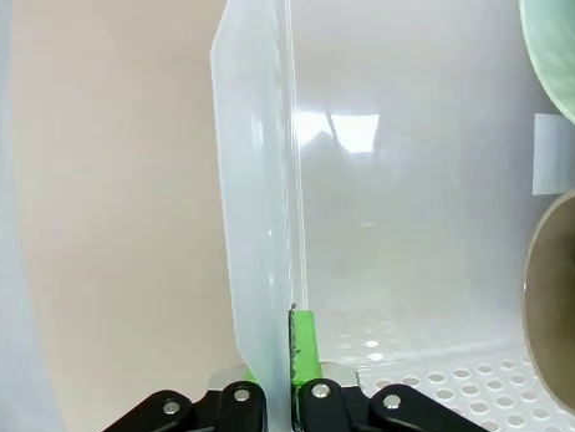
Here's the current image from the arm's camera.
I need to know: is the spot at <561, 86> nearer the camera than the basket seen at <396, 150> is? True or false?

True

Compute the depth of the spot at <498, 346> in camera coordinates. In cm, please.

24.3cm

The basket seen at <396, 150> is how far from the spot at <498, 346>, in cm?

13.2cm

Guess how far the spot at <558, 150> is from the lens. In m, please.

0.226m

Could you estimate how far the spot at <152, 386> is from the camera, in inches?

12.7in

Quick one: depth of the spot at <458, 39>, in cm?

22.3cm

